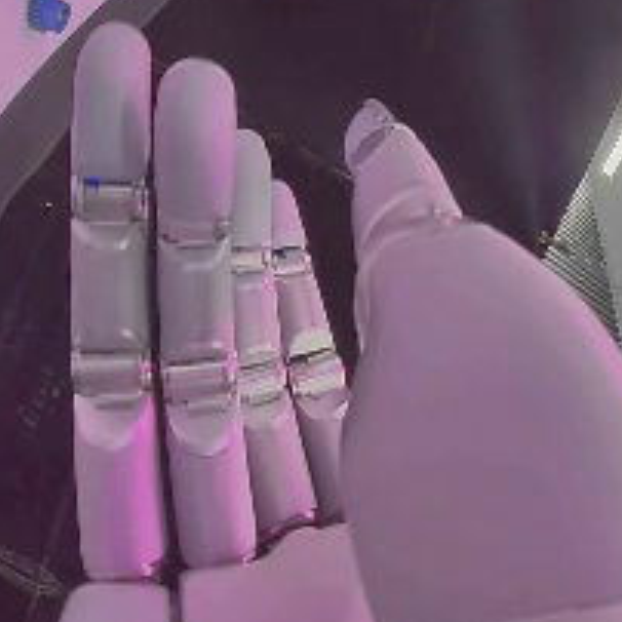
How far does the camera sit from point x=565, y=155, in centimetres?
114.2
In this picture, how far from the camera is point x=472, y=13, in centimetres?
94.3
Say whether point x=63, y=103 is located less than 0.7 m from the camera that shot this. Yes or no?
yes
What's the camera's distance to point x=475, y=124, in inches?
43.7
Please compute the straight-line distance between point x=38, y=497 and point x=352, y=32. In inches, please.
42.6
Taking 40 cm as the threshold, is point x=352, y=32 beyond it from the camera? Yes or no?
yes
